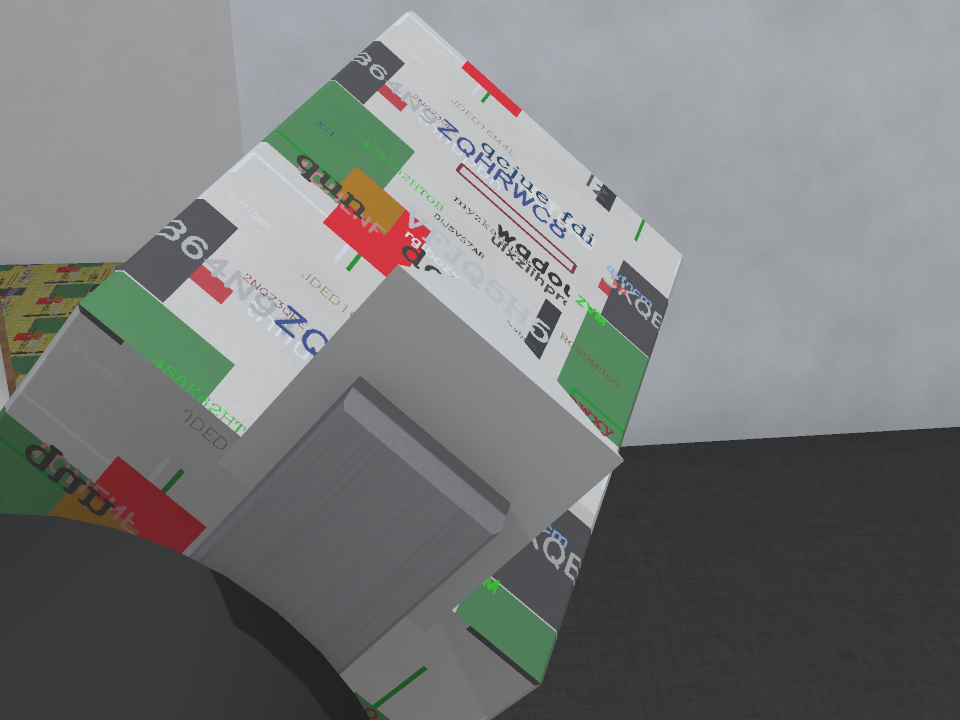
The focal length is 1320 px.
| depth of the surface at (205, 62) | 119.6 inches |
| depth of the surface at (265, 239) | 7.4 inches |
| depth of the surface at (351, 297) | 7.6 inches |
| depth of the surface at (889, 126) | 28.7 inches |
